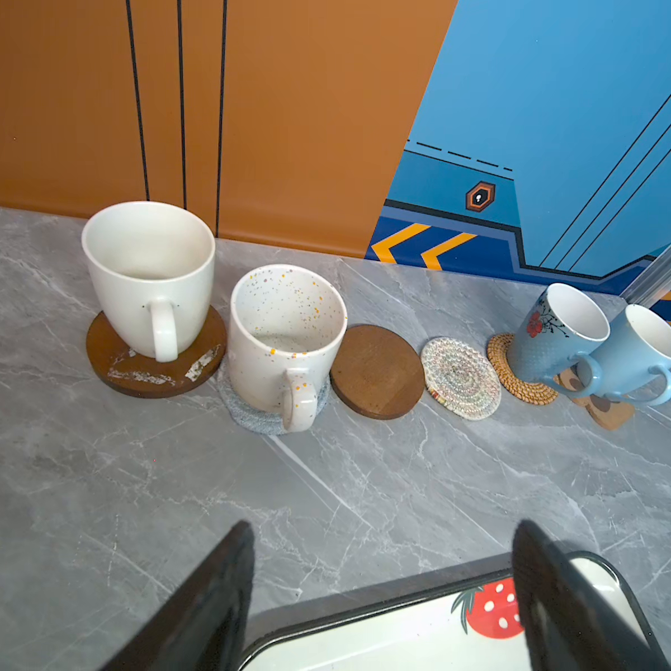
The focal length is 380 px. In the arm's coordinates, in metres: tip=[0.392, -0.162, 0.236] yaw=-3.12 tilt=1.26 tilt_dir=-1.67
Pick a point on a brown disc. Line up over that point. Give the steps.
Brown disc: at (377, 372)
Where the gripper would land: (263, 653)
Gap right in the picture ~ 0.073 m
Gap up in the picture ~ 0.220 m
Picture right, in the arm's axes = (cos(yaw), sin(yaw)) = (cos(-3.12), sin(-3.12)) = (-1.000, -0.022)
Picture up, in the arm's axes = (-sin(yaw), cos(yaw)) = (0.022, -1.000)
Move = gap right * picture right + gap up * picture up = 0.073 * (-1.000, -0.022) + 0.220 * (0.022, -1.000) = (-0.068, -0.222) m
Target = tip + move = (0.392, -0.162) + (-0.068, -0.222) = (0.324, -0.384) m
Distance to move = sqrt((-0.068)**2 + (-0.222)**2) = 0.232 m
Lined up to begin with (within 0.02 m)? 0.232 >= 0.02, so no
